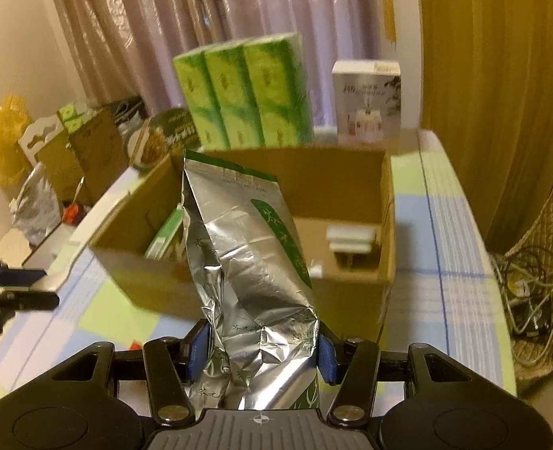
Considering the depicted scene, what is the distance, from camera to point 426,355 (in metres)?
0.075

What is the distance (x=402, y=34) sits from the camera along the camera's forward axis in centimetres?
68.3

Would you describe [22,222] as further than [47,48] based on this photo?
No

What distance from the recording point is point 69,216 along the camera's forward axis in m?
0.966

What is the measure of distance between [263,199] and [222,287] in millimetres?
43

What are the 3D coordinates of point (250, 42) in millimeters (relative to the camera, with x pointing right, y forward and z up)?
(-41, 455, 328)

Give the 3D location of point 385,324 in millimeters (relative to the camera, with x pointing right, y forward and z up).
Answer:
(128, 313, -113)

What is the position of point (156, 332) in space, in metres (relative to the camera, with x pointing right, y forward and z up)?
(-0.156, 0.345, -0.138)

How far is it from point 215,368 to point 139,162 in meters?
0.652

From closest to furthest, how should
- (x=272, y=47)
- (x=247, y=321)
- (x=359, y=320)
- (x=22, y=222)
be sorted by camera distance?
(x=247, y=321), (x=359, y=320), (x=272, y=47), (x=22, y=222)

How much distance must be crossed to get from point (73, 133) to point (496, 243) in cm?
166.5

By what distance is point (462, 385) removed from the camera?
2.23 inches

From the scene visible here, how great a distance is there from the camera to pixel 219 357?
0.337ft

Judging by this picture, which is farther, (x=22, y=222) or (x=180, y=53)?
(x=180, y=53)

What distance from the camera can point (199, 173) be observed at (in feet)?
0.395

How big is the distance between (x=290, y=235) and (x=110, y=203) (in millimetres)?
620

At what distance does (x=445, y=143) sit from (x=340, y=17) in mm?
886

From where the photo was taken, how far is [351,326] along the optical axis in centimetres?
25.8

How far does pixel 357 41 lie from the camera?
118.7 centimetres

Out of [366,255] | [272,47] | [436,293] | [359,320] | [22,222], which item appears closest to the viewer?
[359,320]

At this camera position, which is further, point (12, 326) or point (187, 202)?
point (12, 326)

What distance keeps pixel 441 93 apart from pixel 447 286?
501mm

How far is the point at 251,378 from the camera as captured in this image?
0.098 m
